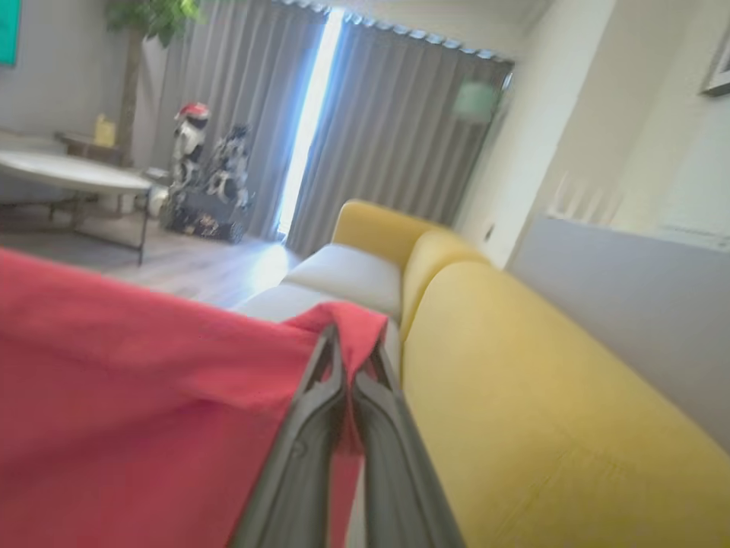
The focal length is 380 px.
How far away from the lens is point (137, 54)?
289.7 centimetres

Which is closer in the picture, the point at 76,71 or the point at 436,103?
the point at 76,71

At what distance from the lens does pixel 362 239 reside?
2.797 meters

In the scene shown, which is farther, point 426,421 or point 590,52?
point 590,52

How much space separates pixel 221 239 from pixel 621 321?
2979 millimetres

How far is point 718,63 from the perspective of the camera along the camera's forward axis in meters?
1.135

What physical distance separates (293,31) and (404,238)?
217.1 cm

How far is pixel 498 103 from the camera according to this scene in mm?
3124

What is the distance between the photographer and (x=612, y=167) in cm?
151.9

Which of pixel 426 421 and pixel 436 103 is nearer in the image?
pixel 426 421

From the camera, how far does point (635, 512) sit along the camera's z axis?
33.8 cm

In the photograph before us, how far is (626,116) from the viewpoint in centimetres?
148.9

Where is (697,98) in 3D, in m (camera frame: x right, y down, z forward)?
(1.047, -0.552, 1.229)

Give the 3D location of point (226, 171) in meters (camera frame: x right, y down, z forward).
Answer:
(-1.181, -0.870, 3.208)

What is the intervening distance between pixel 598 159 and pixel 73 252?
8.470ft

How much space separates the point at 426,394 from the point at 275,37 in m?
3.611

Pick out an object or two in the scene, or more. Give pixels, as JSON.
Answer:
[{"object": "jersey", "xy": [87, 381]}]

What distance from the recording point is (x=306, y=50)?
3377 millimetres
